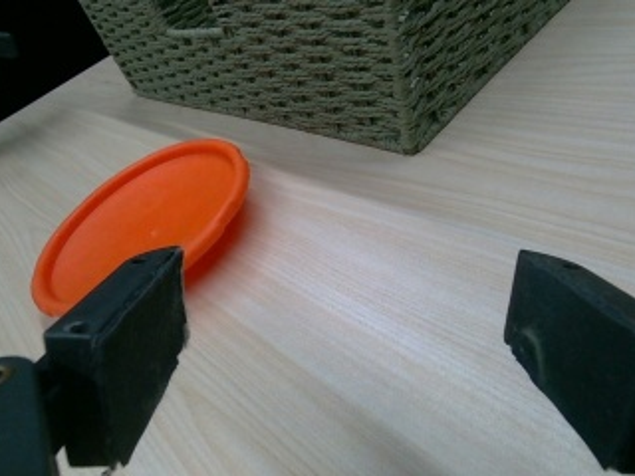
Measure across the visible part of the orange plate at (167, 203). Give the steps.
Real size ≈ 14.3 cm
Edges: (32, 293), (246, 164)
Size in pixels = sqrt((246 - 32)^2 + (293 - 164)^2) = 250 px
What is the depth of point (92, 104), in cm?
53.5
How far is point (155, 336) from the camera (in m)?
0.08
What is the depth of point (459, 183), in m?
0.23
